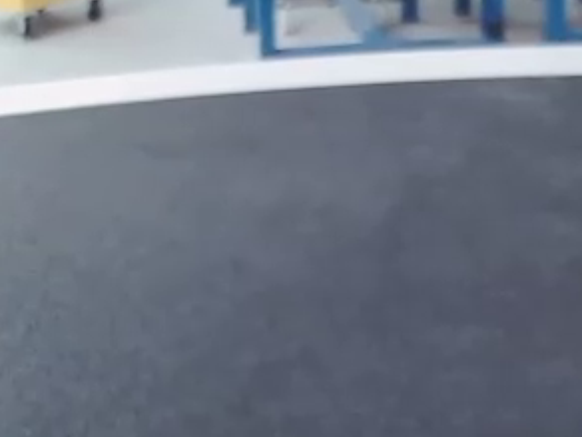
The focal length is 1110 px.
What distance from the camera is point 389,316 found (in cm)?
58.6

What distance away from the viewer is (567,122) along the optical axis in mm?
891

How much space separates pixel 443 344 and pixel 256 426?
116 millimetres

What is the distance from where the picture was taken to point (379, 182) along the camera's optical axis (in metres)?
0.776

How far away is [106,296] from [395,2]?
3.183 m

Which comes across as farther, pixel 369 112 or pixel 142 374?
pixel 369 112

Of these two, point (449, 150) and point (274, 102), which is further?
point (274, 102)

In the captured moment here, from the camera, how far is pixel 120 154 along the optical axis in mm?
856

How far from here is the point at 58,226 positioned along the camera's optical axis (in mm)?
728

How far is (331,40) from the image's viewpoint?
10.618 ft

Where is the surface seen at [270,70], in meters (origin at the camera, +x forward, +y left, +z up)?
(1.063, 0.021, 0.144)

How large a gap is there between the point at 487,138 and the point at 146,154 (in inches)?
10.52

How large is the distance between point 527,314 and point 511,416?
10.3cm

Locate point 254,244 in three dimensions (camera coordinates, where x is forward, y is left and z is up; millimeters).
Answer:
(683, 23, -16)

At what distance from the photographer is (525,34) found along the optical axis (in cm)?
310.5

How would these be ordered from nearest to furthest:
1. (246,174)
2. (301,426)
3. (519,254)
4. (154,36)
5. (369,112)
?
(301,426) → (519,254) → (246,174) → (369,112) → (154,36)

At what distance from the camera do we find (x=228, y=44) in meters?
3.549

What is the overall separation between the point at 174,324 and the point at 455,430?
7.00 inches

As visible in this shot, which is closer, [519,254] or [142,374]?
[142,374]

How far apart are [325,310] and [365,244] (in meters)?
0.091

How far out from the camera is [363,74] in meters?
1.042

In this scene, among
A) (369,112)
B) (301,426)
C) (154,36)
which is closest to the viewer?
(301,426)

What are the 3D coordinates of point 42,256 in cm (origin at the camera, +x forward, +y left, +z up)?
(68.4, 15.8, -2.2)
